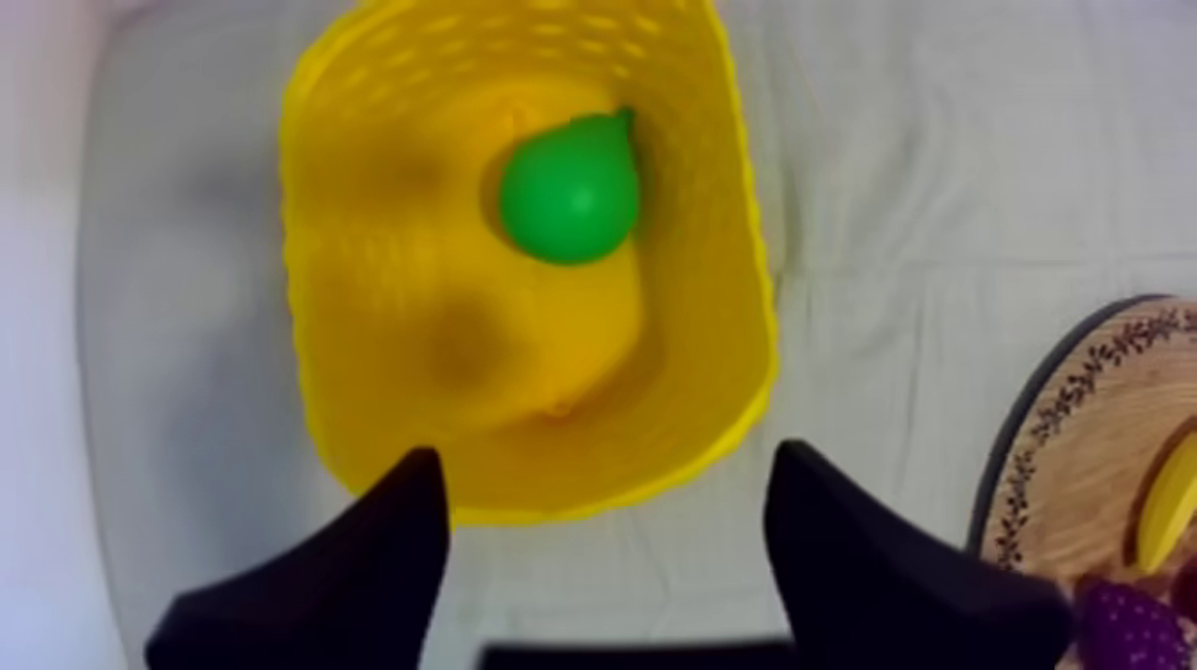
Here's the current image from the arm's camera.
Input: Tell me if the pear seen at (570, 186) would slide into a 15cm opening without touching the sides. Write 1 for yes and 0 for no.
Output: 1
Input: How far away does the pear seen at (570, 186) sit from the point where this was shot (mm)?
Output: Roughly 313mm from the viewpoint.
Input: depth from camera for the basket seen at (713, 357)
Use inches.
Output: That's 12.1in.
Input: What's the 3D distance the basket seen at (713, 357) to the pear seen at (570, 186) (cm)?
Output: Somewhere around 10.2cm.
